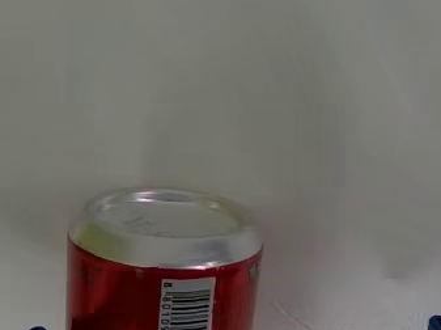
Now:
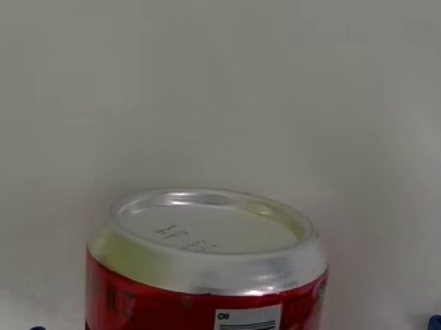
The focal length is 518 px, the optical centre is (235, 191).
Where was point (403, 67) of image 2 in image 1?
[331, 88]
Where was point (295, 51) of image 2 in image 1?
[242, 76]
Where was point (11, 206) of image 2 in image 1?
[9, 205]
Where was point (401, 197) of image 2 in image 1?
[332, 195]
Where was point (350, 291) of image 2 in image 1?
[293, 274]
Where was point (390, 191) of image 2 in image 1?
[324, 191]
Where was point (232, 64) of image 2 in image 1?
[191, 87]
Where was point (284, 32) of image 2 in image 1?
[233, 60]
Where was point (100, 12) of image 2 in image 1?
[82, 44]
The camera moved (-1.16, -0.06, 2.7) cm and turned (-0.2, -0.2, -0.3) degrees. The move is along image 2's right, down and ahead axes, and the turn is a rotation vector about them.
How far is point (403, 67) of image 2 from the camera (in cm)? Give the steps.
Match in image 1: (331, 88)
Lens distortion: small
Corrected for the turn = (331, 88) rotated by (0.2, 0.2, 0.3) degrees = (333, 87)
Disparity in x = 333 - 403 = -70 px
Pixels from centre = 333 - 235 = 98 px
Depth = (focal length * move right - pixels from centre * move ahead) / disparity = (518 * (-1.16) - 98 * 2.7) / (-70) = (-600.88 - 264.6) / (-70) = -865.48 / (-70) = 12.4 cm
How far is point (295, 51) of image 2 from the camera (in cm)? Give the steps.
Match in image 1: (242, 76)
Lens distortion: small
Corrected for the turn = (242, 76) rotated by (0.2, 0.2, 0.3) degrees = (244, 74)
Disparity in x = 244 - 295 = -51 px
Pixels from centre = 244 - 235 = 9 px
Depth = (focal length * move right - pixels from centre * move ahead) / disparity = (518 * (-1.16) - 9 * 2.7) / (-51) = (-600.88 - 24.3) / (-51) = -625.18 / (-51) = 12.3 cm
